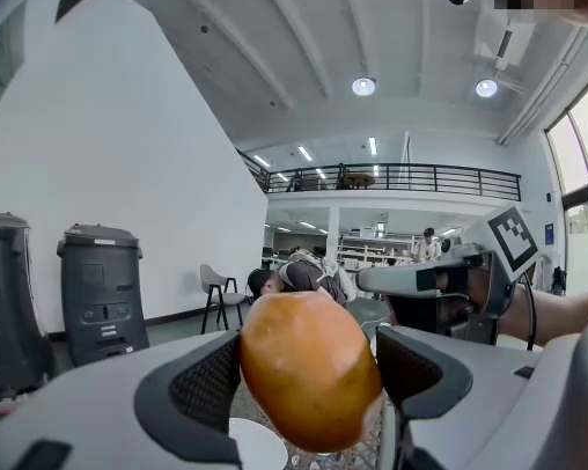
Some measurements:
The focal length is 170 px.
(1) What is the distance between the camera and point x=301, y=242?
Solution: About 330.1in.
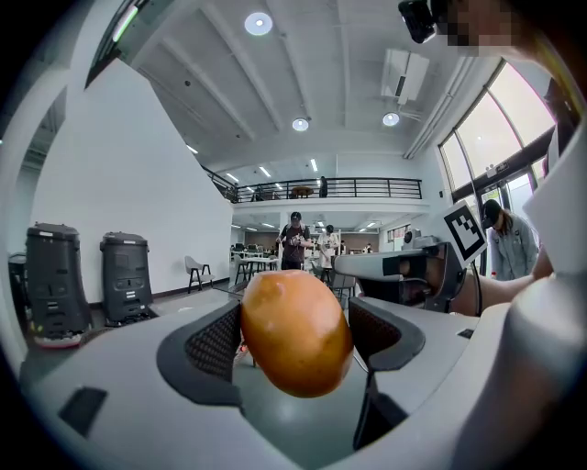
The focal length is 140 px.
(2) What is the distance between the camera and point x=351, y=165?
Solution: About 207.5in.
